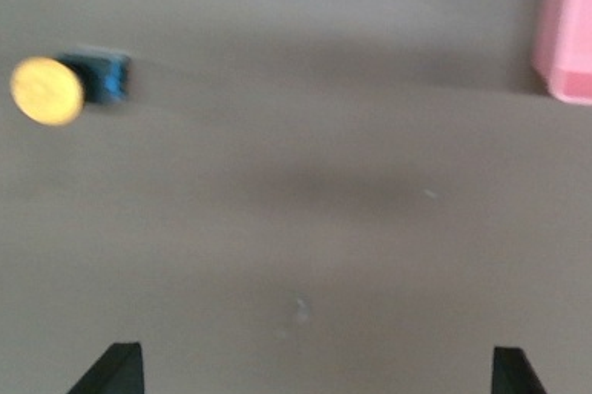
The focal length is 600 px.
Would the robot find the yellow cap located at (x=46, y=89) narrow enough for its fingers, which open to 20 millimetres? No.
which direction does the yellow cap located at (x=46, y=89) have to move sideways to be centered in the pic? right
